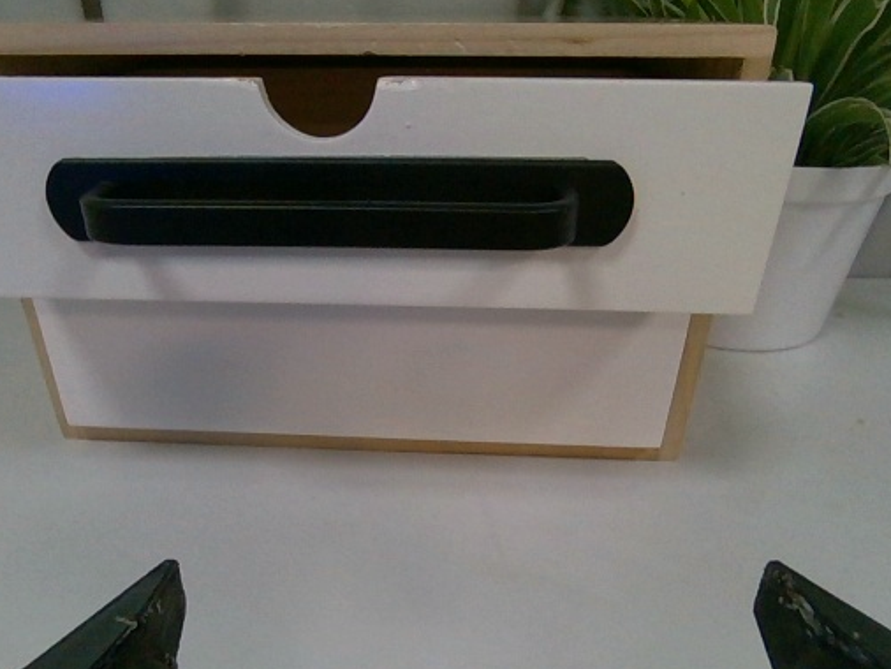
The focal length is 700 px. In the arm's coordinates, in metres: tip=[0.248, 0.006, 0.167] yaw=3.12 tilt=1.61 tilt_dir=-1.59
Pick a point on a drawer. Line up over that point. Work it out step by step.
Drawer: at (335, 282)
Going straight down, the gripper lands: below the picture
Offset right in the picture: about -0.033 m
Offset up in the picture: about 0.184 m
Picture right, in the arm's axes = (cos(yaw), sin(yaw)) = (cos(3.12), sin(3.12)) = (-1.000, 0.022)
Picture up, in the arm's axes = (-sin(yaw), cos(yaw)) = (-0.022, -1.000)
Move = offset right * picture right + offset up * picture up = -0.033 * (-1.000, 0.022) + 0.184 * (-0.022, -1.000) = (0.029, -0.185) m
Target = tip + move = (0.248, 0.006) + (0.029, -0.185) = (0.277, -0.179) m
Distance to move = sqrt(0.029^2 + (-0.185)^2) = 0.187 m
Lined up before the move (within 0.02 m)? 0.187 >= 0.02, so no
